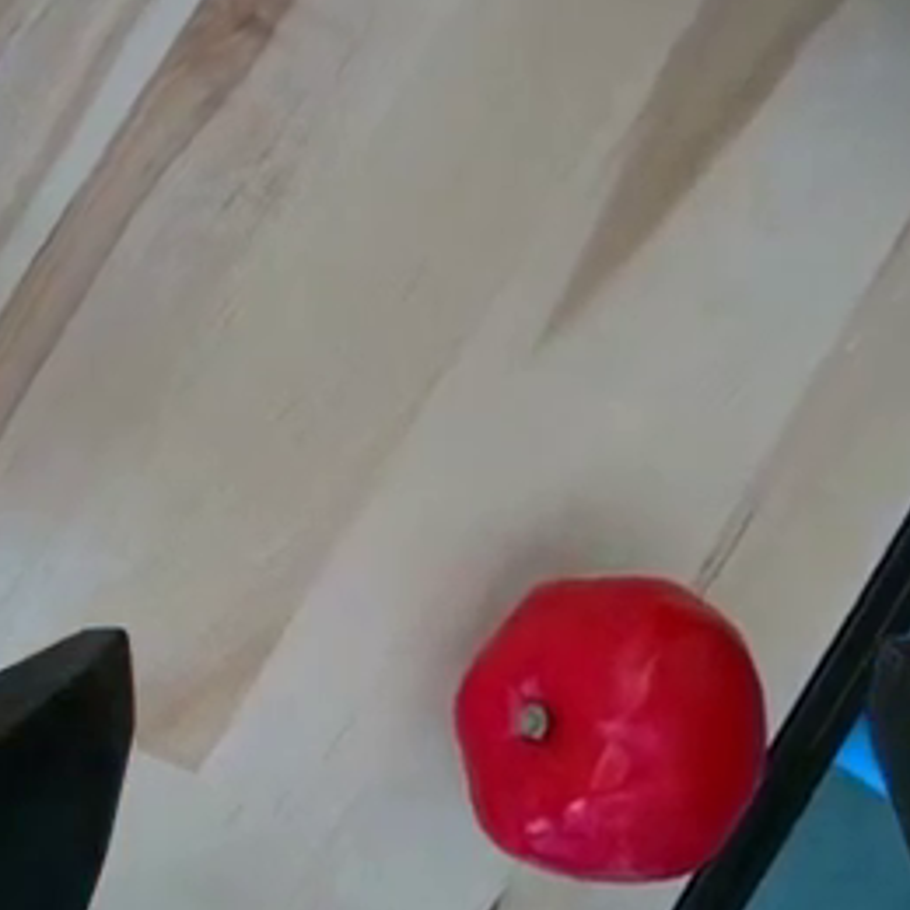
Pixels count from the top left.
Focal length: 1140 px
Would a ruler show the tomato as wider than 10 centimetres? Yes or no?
No.

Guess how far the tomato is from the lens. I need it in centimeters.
In this image, the depth of the tomato is roughly 22.6 centimetres.

